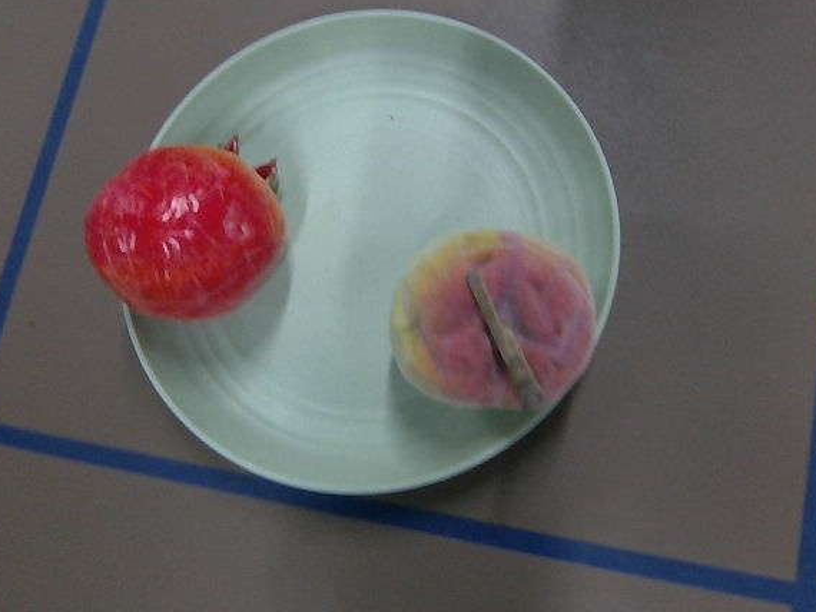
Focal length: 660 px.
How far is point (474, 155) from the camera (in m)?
0.33
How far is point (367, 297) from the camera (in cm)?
32.0
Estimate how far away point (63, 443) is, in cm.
32.6
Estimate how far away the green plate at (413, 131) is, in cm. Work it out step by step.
Real span ≈ 22.5 cm
Edges: (339, 492), (416, 13)
Apparent span = √((416 − 339)² + (492 − 13)²) = 485 px
Distance = focal length × real span / apparent span = 660 × 22.5 / 485 = 30.6 cm
